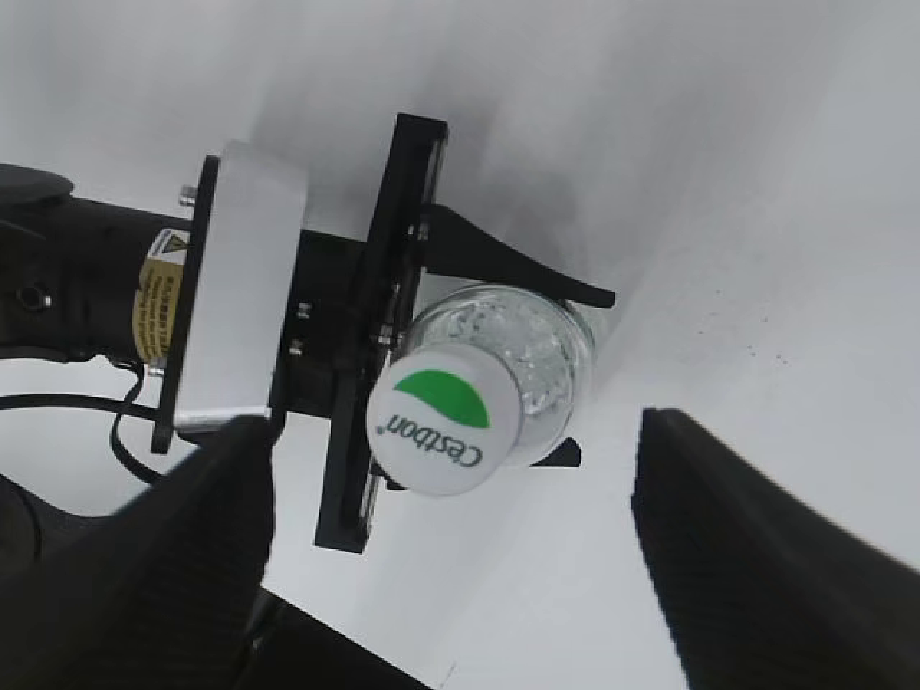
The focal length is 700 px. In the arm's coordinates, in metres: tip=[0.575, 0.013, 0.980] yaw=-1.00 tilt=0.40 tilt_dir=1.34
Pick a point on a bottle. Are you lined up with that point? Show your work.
Bottle: pixel (486, 384)
Going straight down, the gripper lands at: (489, 424)
Gap right in the image ≈ -0.001 m
Gap up in the image ≈ 0.008 m
Image right, in the arm's axes = (cos(yaw), sin(yaw)) = (cos(-1.00), sin(-1.00)) = (0.540, -0.841)
Image up, in the arm's axes = (-sin(yaw), cos(yaw)) = (0.841, 0.540)
Move = gap right × image right + gap up × image up = -0.001 × (0.540, -0.841) + 0.008 × (0.841, 0.540) = (0.006, 0.005) m
New position = tip + move = (0.575, 0.013) + (0.006, 0.005) = (0.581, 0.018) m
Length of the move = √(0.006² + 0.005²) = 0.008 m
Lined up (within 0.02 m)? 0.008 < 0.02, so yes
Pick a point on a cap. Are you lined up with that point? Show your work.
Cap: pixel (446, 410)
Going straight down, the gripper lands at: (489, 424)
Gap right in the image ≈ -0.009 m
Gap up in the image ≈ 0.003 m
Image right, in the arm's axes = (cos(yaw), sin(yaw)) = (cos(-1.00), sin(-1.00)) = (0.540, -0.841)
Image up, in the arm's axes = (-sin(yaw), cos(yaw)) = (0.841, 0.540)
Move = gap right × image right + gap up × image up = -0.009 × (0.540, -0.841) + 0.003 × (0.841, 0.540) = (-0.002, 0.009) m
New position = tip + move = (0.575, 0.013) + (-0.002, 0.009) = (0.573, 0.022) m
Length of the move = √((-0.002)² + 0.009²) = 0.009 m
Lined up (within 0.02 m)? 0.009 < 0.02, so yes
